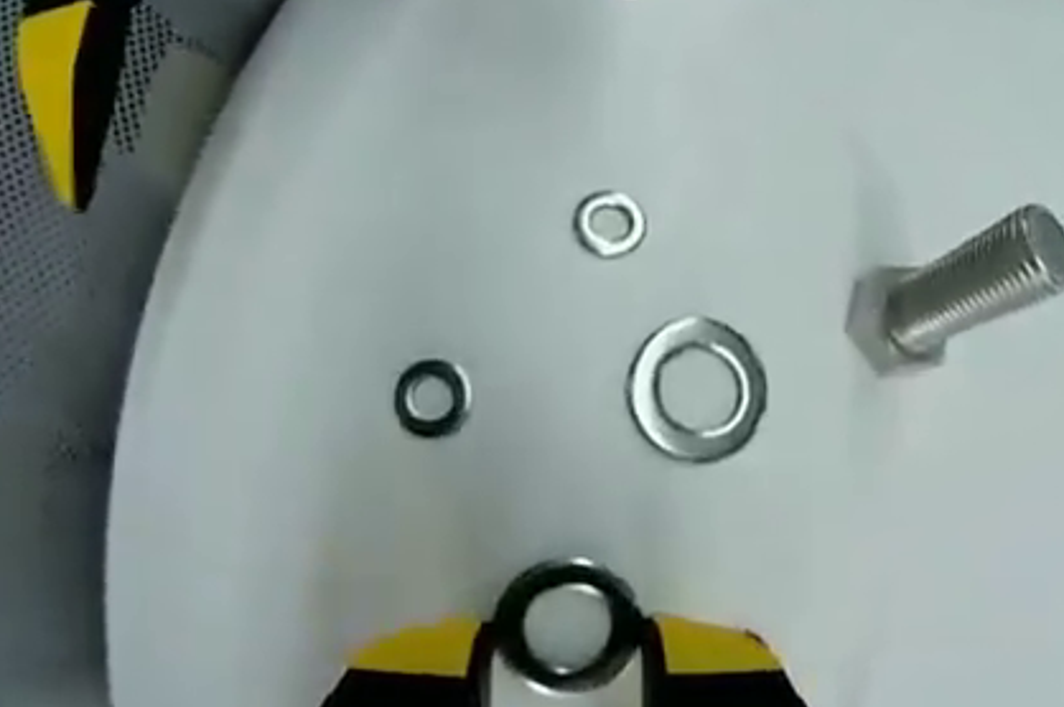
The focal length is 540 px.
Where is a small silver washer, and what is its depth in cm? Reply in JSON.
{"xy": [609, 202], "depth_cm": 14.3}
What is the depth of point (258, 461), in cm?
13.4
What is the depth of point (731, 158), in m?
0.15
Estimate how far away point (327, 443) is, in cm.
13.4
